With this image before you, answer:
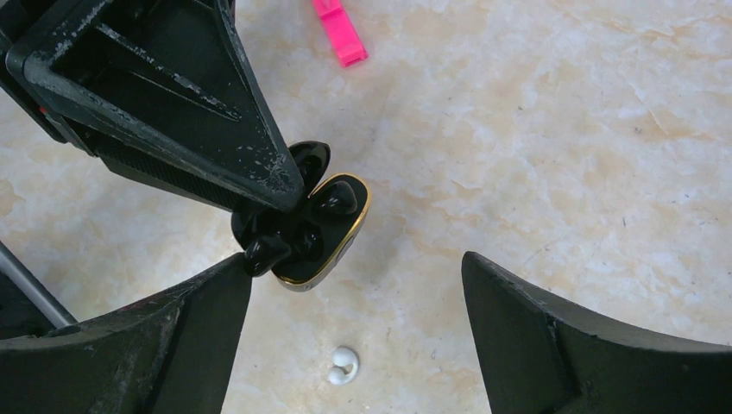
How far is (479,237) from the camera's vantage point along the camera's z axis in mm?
315

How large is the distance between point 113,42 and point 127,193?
0.950ft

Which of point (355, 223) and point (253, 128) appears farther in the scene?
point (355, 223)

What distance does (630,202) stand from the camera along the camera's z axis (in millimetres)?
309

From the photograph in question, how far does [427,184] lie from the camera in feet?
1.081

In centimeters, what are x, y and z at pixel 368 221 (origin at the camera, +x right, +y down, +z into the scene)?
(0.2, 1.0, 32.7)

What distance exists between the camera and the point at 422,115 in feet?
1.130

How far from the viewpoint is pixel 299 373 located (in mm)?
304

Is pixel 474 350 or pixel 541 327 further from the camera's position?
pixel 474 350

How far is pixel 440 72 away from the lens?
0.352 meters

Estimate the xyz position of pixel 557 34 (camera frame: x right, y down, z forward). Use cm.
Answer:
(18.1, -16.5, 34.9)

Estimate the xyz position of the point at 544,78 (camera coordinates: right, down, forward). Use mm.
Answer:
(164, -121, 341)

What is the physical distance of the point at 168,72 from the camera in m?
0.120

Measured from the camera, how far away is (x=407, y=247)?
12.54 inches

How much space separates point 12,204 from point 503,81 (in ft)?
1.612

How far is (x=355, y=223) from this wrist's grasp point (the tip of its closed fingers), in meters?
0.015

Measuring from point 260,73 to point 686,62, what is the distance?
1.297 feet

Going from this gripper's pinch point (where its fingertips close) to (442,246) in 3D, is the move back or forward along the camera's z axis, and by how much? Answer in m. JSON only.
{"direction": "forward", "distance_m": 0.167}

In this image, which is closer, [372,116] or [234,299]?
[234,299]

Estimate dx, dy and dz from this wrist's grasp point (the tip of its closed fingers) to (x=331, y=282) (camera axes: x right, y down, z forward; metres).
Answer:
(-0.025, 0.042, 0.169)

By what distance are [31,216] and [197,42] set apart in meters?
0.359

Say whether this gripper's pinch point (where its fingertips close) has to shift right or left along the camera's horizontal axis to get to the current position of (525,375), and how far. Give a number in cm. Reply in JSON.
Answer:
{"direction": "right", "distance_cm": 4.3}

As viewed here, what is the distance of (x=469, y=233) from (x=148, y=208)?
296mm

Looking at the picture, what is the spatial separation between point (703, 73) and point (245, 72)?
1.313 ft

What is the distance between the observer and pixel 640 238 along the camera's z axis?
0.302 metres

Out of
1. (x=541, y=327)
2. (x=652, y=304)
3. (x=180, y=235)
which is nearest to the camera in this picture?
(x=541, y=327)

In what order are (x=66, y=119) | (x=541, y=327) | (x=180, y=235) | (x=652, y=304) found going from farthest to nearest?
(x=180, y=235)
(x=652, y=304)
(x=66, y=119)
(x=541, y=327)
